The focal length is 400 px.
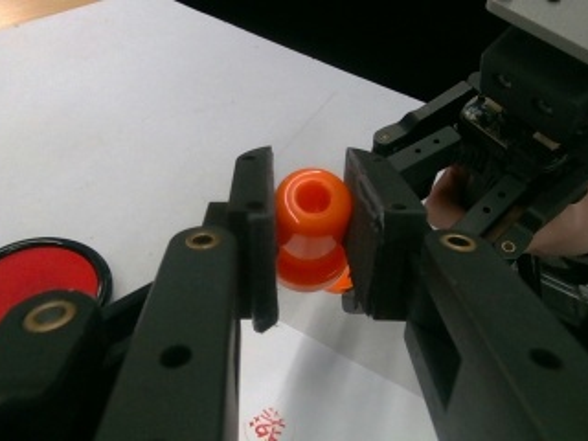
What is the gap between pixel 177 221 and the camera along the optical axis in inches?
9.92

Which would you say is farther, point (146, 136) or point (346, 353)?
point (146, 136)

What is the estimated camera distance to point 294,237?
0.325 feet

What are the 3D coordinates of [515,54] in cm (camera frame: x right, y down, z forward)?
(8.5, -6.4, 15.5)

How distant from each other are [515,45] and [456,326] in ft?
0.458

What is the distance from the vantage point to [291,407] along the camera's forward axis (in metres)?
0.188

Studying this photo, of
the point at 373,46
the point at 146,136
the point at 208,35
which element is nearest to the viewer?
the point at 146,136

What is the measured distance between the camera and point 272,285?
0.277ft

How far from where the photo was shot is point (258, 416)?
0.181 metres

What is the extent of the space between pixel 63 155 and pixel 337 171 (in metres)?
0.207

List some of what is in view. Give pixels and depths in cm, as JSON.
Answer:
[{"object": "paper sheet", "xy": [322, 384], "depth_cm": 19.9}]

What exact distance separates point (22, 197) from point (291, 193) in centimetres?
21.1

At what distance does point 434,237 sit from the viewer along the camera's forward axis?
78 mm

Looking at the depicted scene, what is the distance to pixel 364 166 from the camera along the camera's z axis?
0.101 metres

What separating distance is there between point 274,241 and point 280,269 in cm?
2.3

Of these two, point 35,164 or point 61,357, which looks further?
point 35,164

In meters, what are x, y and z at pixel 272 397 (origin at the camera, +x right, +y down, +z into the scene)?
(-0.010, 0.084, 0.189)

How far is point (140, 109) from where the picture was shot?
1.079 feet
